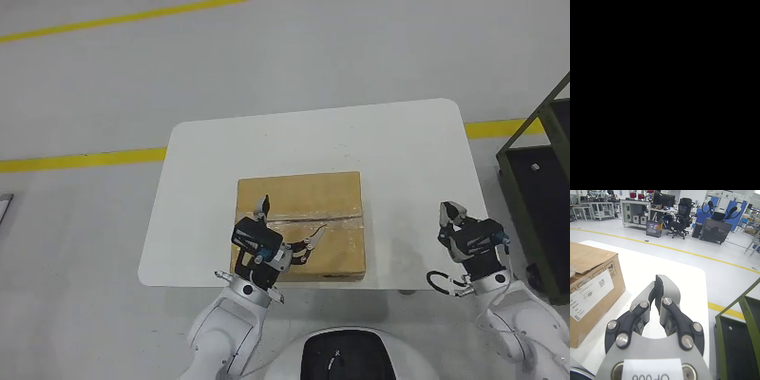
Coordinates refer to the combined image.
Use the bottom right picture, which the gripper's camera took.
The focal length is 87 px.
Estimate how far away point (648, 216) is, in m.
2.896
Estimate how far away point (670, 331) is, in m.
0.084
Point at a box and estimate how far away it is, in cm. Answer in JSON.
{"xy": [579, 291], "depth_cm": 18.4}
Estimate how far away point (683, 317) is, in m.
0.075
